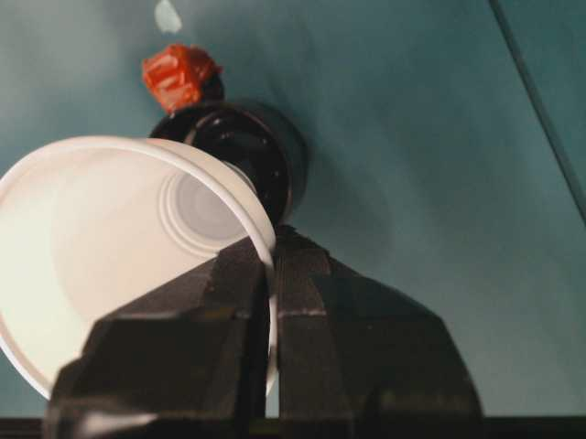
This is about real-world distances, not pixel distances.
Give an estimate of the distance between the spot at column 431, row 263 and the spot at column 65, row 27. 9.5 inches
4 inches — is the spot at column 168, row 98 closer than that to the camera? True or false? false
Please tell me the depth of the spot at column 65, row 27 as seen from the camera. 12.5 inches
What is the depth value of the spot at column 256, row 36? 11.9 inches
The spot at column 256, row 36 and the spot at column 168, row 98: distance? 4.7 inches
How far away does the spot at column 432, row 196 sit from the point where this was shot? 12.1 inches
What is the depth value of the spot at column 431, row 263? 12.5 inches
